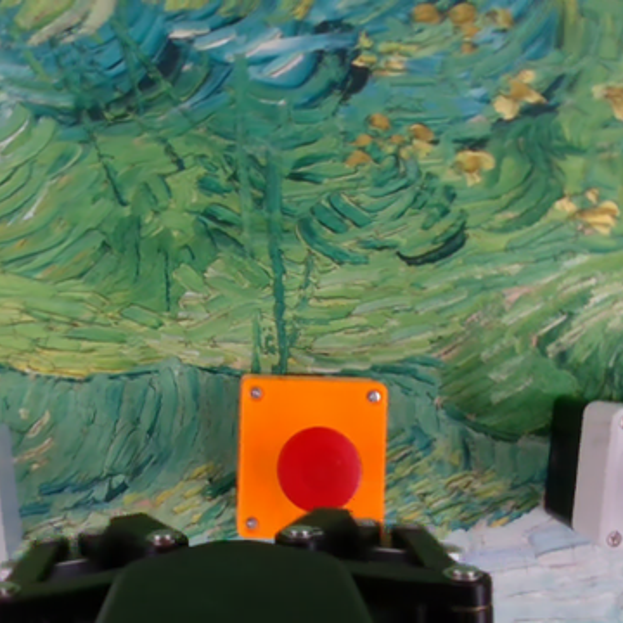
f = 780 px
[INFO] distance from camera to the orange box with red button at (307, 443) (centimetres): 36.5
